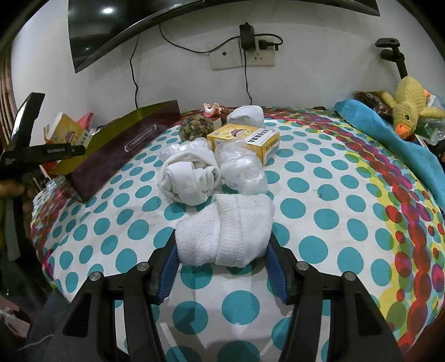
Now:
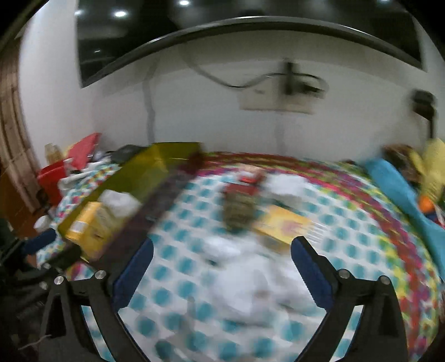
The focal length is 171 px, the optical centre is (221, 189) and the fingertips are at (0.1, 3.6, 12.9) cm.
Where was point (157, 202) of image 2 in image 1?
[132, 137]
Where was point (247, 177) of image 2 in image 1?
[207, 113]
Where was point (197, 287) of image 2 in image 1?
[153, 188]
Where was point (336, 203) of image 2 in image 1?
[299, 129]
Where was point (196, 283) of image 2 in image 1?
[152, 185]
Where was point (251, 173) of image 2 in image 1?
[210, 109]
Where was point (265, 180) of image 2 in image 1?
[226, 116]
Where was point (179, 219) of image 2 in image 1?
[150, 150]
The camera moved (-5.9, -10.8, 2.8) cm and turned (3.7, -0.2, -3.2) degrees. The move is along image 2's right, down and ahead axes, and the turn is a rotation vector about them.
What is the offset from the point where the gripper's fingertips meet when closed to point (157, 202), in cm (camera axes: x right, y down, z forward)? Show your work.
Same point in image 1: (132, 137)
Lens distortion: too large to triangulate
Estimated depth ≈ 26.0 cm
Right of the camera ≈ -10.4 cm
Down from the camera ≈ 2.2 cm
From the fingertips = (right, down, depth) − fingertips = (-10.4, 2.2, 26.0) − (0.1, 3.6, 12.9) = (-10.5, -1.4, 13.1) cm
Between the fingers? no
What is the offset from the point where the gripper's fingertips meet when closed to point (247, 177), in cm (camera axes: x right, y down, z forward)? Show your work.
Same point in image 1: (207, 113)
Lens distortion: too large to triangulate
Estimated depth ≈ 29.3 cm
Right of the camera ≈ 4.4 cm
Down from the camera ≈ -1.9 cm
From the fingertips = (right, down, depth) − fingertips = (4.4, -1.9, 29.3) − (0.1, 3.6, 12.9) = (4.3, -5.5, 16.4) cm
Between the fingers? no
